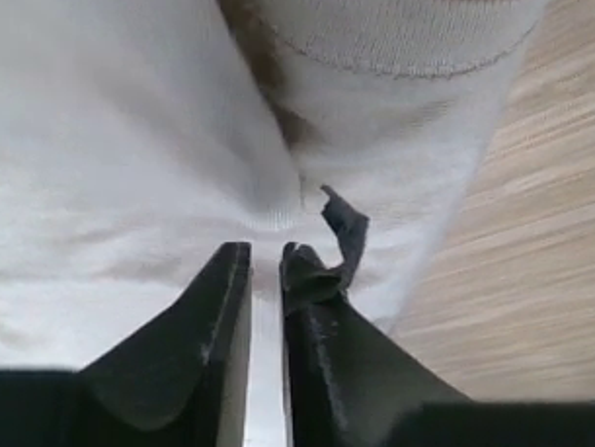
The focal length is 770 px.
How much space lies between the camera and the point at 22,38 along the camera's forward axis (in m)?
0.138

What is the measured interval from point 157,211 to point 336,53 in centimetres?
8.1

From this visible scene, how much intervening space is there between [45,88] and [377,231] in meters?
0.077

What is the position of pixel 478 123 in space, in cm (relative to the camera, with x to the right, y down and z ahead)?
(3.3, -1.8, 13.9)

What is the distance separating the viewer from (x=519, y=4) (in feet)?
0.373

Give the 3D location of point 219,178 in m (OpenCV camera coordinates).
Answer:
(-0.016, -0.009, 0.158)

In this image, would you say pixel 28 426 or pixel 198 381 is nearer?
pixel 28 426

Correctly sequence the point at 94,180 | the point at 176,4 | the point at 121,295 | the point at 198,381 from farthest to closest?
the point at 121,295 → the point at 94,180 → the point at 176,4 → the point at 198,381

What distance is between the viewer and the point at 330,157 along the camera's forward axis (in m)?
0.147

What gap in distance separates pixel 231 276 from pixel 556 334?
0.143 meters

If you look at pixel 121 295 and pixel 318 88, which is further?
pixel 121 295

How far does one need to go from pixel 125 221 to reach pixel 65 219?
0.021m

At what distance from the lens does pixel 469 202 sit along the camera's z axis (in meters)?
0.180

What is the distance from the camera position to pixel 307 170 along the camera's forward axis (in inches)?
6.01

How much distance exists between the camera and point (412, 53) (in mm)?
121

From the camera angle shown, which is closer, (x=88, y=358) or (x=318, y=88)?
(x=318, y=88)

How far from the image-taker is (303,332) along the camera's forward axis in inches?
3.83

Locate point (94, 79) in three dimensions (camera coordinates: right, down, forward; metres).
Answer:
(-0.038, -0.027, 0.142)

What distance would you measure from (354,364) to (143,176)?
9.7 centimetres

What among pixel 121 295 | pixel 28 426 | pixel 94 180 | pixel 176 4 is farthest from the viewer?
pixel 121 295

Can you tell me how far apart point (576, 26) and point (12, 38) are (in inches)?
4.02

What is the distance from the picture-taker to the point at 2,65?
146mm

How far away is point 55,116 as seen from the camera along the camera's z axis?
15.7cm
